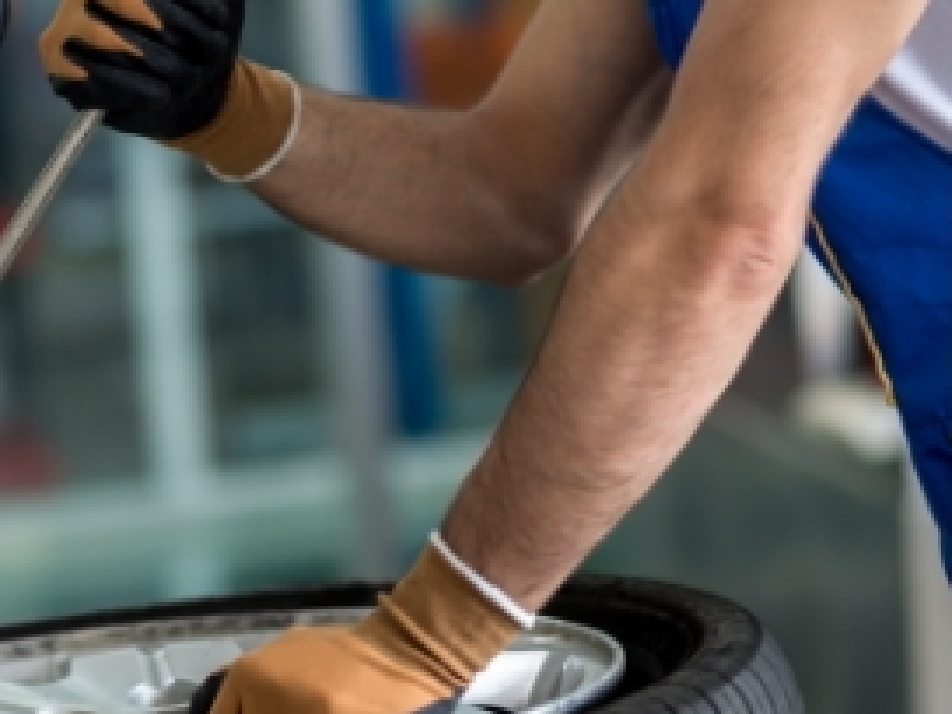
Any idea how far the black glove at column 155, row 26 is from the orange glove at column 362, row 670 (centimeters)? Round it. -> 45 cm.
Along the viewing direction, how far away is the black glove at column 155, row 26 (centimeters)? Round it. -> 215 cm.
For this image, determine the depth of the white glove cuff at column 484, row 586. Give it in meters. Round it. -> 1.92 m.
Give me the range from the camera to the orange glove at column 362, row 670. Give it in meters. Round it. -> 1.89 m.
